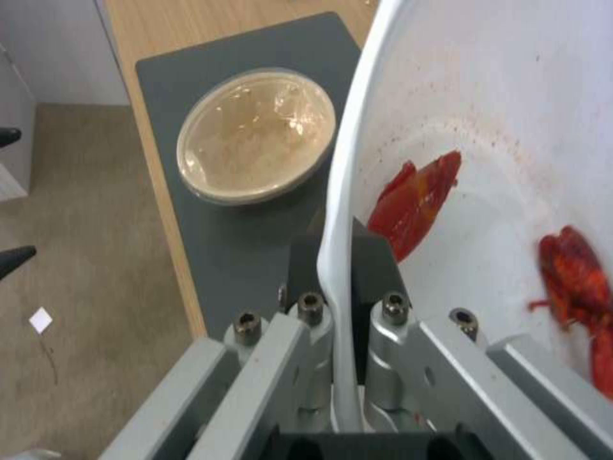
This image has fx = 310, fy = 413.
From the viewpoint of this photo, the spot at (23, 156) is 123.5cm away.
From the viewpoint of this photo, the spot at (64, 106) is 138.5cm away.
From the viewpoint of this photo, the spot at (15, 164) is 118.2cm away.
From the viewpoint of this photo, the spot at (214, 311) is 37.0cm away.
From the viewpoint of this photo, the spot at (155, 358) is 105.8cm away.
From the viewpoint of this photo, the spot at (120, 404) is 99.5cm away.
